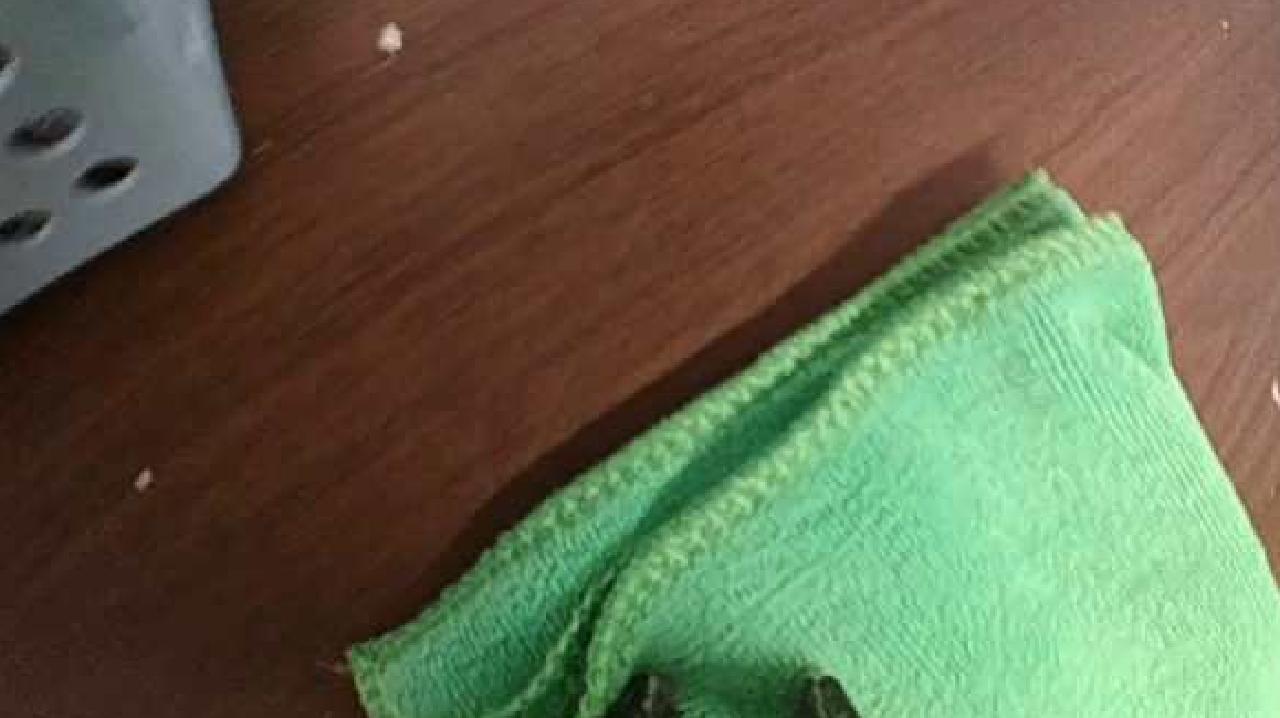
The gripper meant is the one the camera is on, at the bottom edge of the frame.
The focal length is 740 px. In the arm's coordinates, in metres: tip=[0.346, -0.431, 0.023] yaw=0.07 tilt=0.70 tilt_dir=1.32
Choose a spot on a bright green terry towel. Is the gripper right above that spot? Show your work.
Bright green terry towel: at (958, 504)
Where the gripper would land: (731, 712)
Error right in the picture ~ 0.035 m
Error up in the picture ~ 0.029 m
Picture right, in the arm's axes = (cos(yaw), sin(yaw)) = (cos(0.07), sin(0.07)) = (0.998, 0.070)
Picture up, in the arm's axes = (-sin(yaw), cos(yaw)) = (-0.070, 0.998)
Move = error right * picture right + error up * picture up = 0.035 * (0.998, 0.070) + 0.029 * (-0.070, 0.998) = (0.033, 0.031) m
Target = tip + move = (0.346, -0.431) + (0.033, 0.031) = (0.379, -0.400) m
Length of the move = sqrt(0.033**2 + 0.031**2) = 0.045 m
Lined up (within 0.02 m)? 0.045 >= 0.02, so no
